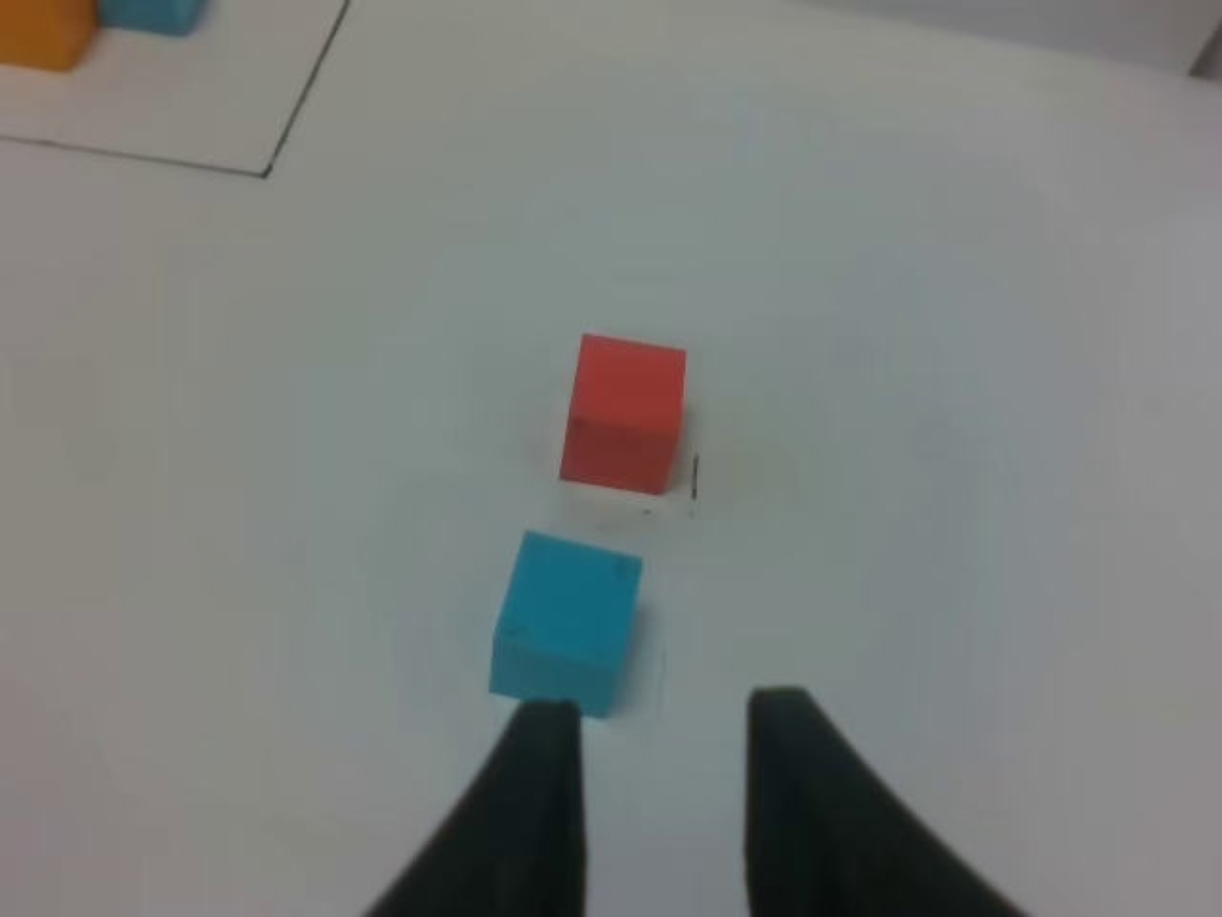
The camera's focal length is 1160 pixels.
### Which side of the orange block seen at <44, 33> do I nudge, right or left, so it ends up closer to the middle of the image?
Left.

### When the orange block seen at <44, 33> is dragged toward the photo's centre, which side of it trails, left or right?
Left.

### If you read the image row by row starting at the top edge, which of the orange block seen at <44, 33> or the red block seen at <625, 409> comes up first?
The orange block.

